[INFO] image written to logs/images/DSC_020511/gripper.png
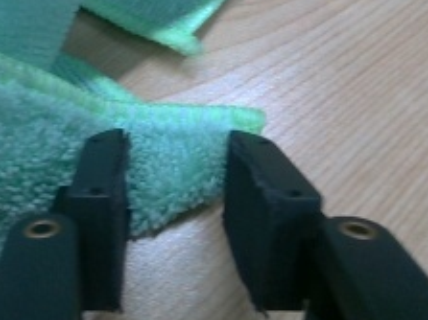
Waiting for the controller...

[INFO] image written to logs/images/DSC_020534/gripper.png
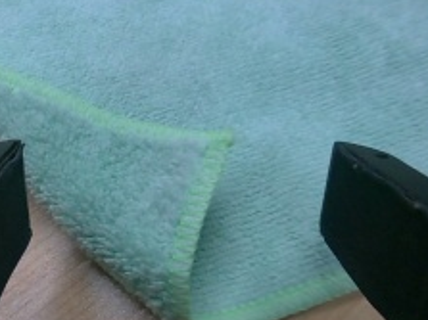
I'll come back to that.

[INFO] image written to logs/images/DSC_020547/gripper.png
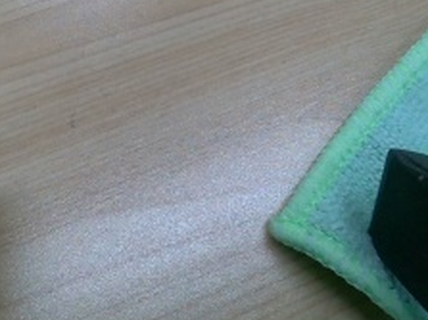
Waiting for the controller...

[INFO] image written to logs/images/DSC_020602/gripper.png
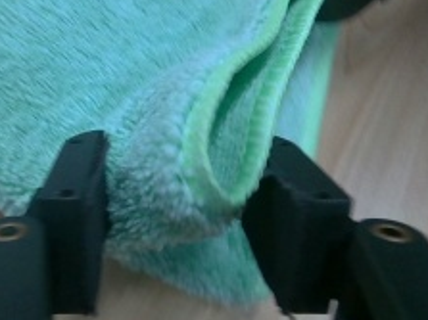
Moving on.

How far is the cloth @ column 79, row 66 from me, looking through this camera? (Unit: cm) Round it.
Somewhere near 13 centimetres.

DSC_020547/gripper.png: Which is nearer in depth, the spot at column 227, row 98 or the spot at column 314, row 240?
The spot at column 314, row 240 is in front.

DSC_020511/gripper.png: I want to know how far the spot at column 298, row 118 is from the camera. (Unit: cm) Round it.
The depth is 13 centimetres.

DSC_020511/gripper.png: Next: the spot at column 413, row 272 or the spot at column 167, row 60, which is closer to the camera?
The spot at column 413, row 272 sits closer.

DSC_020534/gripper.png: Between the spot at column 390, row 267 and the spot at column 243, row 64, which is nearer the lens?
The spot at column 390, row 267 is in front.

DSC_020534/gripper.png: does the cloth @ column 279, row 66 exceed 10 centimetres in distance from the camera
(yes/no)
Yes.

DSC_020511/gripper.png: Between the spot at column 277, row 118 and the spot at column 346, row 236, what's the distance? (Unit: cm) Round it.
They're about 6 centimetres apart.

